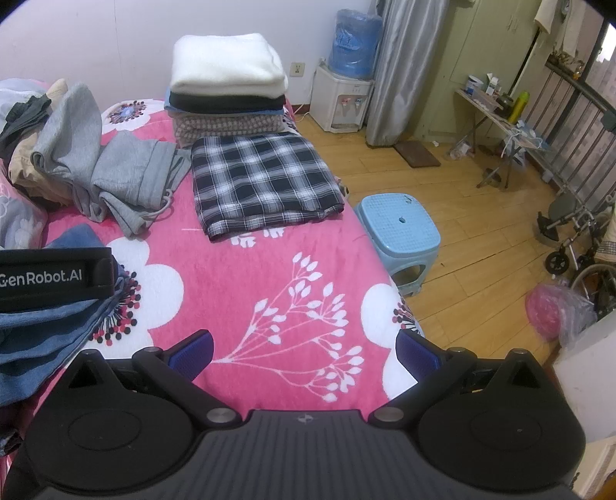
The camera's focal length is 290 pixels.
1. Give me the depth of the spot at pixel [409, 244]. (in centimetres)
78.5
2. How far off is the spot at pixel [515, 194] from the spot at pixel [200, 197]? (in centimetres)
209.0
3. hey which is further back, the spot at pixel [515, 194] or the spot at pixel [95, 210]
spot at pixel [515, 194]
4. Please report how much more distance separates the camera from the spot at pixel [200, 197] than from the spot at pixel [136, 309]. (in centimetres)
9.5
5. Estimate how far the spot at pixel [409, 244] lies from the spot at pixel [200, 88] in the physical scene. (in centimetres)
66.2
